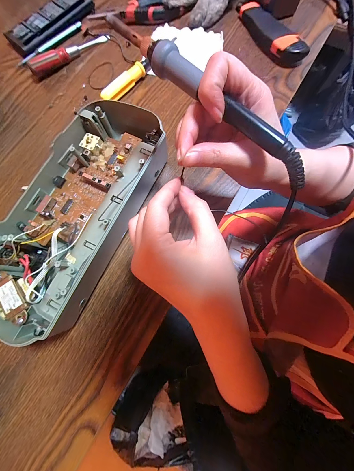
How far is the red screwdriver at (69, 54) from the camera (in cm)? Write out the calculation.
Edge pixels: (33, 74), (107, 34)
Real span parallel to the image plane ≈ 14.0 cm
Span in pixels = √((107 - 33)² + (74 - 34)²) = 84 px
Focal length ≈ 200 px
Distance = focal length × real span / span in pixels = 200 × 14.0 / 84 = 33.3 cm
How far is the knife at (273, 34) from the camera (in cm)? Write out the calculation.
Edge pixels: (237, 7), (301, 61)
Real span parallel to the image plane ≈ 13.5 cm
Span in pixels = √((301 - 237)² + (61 - 7)²) = 84 px
Distance = focal length × real span / span in pixels = 200 × 13.5 / 84 = 32.1 cm
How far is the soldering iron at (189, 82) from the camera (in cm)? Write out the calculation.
Edge pixels: (108, 12), (304, 179)
Real span parallel to the image plane ≈ 19.1 cm
Span in pixels = √((304 - 108)² + (179 - 12)²) = 257 px
Distance = focal length × real span / span in pixels = 200 × 19.1 / 257 = 14.9 cm
